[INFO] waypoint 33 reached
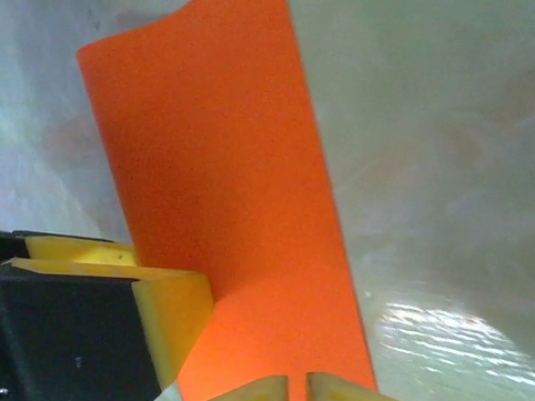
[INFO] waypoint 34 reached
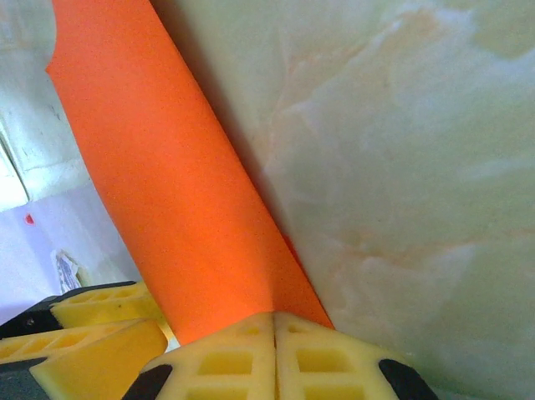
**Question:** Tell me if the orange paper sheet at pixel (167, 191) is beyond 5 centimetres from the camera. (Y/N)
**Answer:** Y

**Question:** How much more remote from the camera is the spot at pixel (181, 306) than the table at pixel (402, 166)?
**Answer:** ~8.1 centimetres

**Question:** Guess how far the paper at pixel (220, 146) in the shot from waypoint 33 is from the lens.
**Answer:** ~14.5 centimetres

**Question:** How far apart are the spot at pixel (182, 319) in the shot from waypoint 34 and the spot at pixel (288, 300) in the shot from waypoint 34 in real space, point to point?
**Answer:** ~7.1 centimetres

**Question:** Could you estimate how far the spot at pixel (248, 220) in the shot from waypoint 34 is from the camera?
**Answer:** ~8.1 centimetres

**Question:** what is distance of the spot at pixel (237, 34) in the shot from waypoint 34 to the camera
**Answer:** ~6.4 centimetres

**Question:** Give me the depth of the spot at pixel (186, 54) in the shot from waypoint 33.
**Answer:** ~14.7 centimetres

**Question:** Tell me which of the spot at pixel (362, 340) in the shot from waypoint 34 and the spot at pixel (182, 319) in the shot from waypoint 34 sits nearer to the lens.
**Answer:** the spot at pixel (362, 340) in the shot from waypoint 34

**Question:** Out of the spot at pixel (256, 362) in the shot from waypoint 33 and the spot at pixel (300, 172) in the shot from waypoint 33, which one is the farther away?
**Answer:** the spot at pixel (256, 362) in the shot from waypoint 33

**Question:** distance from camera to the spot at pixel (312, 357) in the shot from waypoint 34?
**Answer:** ~7.1 centimetres

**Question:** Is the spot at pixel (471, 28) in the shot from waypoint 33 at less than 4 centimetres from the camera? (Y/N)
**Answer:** N

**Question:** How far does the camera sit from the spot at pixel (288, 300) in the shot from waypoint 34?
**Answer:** ~8.3 centimetres

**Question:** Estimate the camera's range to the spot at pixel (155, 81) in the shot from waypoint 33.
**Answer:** ~16.0 centimetres

